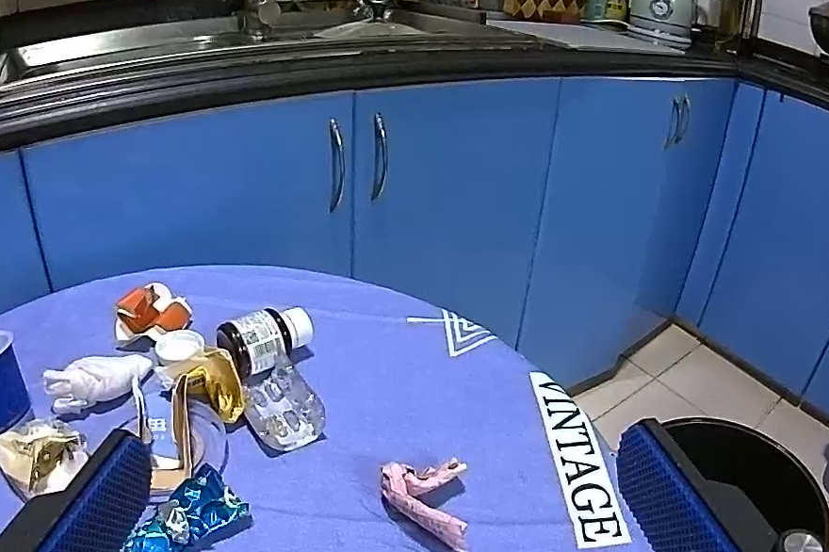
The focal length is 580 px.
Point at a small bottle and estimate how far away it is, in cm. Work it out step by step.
Position in the image: (254, 340)
Endpoints: (256, 311), (275, 364)
Size in the image = √((275 − 256)² + (364 − 311)²) = 56 px
True size ≈ 4.2 cm
Depth = focal length × true size / size in the image = 580 × 4.2 / 56 = 43.5 cm
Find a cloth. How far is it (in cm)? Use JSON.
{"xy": [92, 379], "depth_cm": 37.3}
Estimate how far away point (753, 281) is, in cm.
128.0
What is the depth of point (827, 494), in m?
0.963
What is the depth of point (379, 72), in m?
0.656
